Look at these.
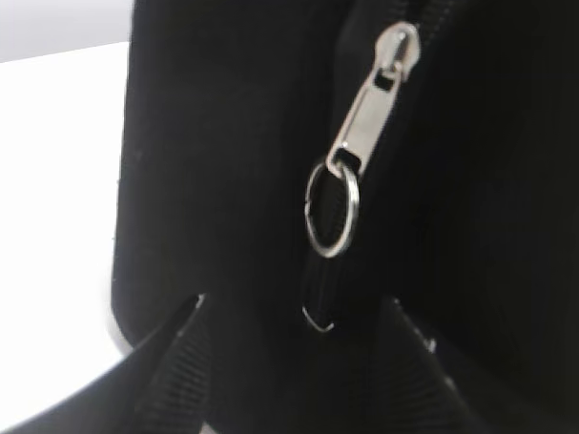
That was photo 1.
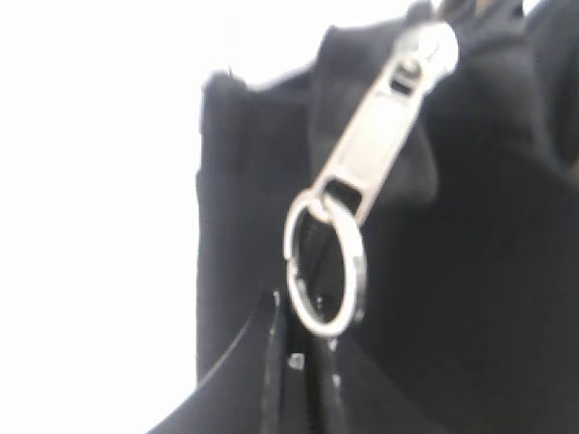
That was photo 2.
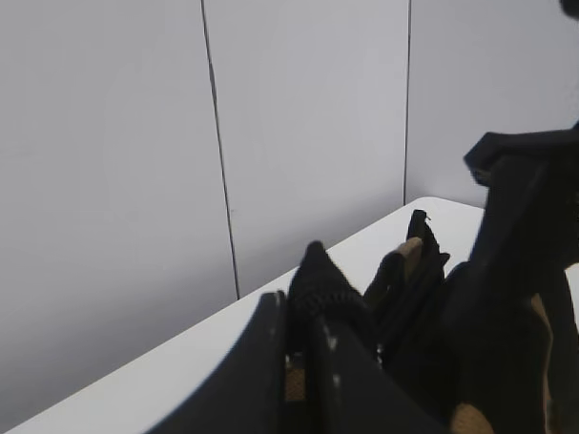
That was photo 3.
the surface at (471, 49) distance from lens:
69.4 centimeters
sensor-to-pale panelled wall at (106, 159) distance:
47.1 centimeters
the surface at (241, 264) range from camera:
63.0 centimeters
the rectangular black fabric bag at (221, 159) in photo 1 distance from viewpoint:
13.7 centimeters
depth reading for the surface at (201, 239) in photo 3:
57.4 centimeters
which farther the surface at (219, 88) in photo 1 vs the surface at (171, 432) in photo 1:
the surface at (219, 88) in photo 1
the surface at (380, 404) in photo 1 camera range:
11.9 centimeters
